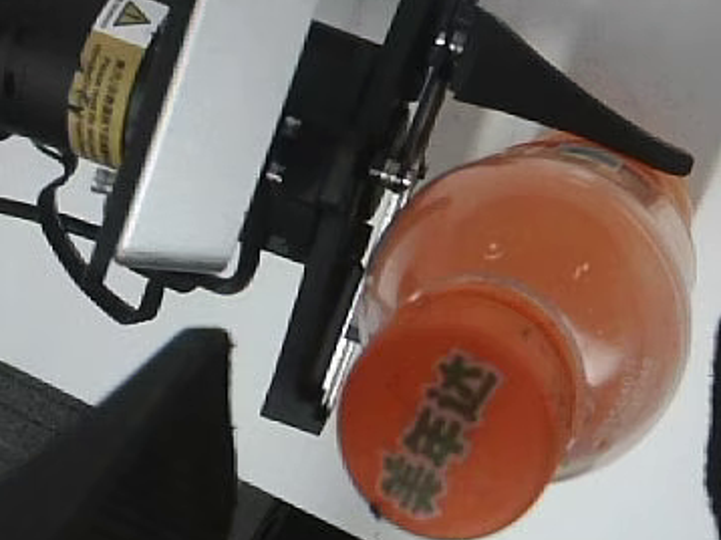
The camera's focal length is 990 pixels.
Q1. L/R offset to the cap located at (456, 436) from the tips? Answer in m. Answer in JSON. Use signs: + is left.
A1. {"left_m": 0.002}

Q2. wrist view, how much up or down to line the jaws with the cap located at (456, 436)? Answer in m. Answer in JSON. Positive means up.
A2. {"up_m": -0.004}

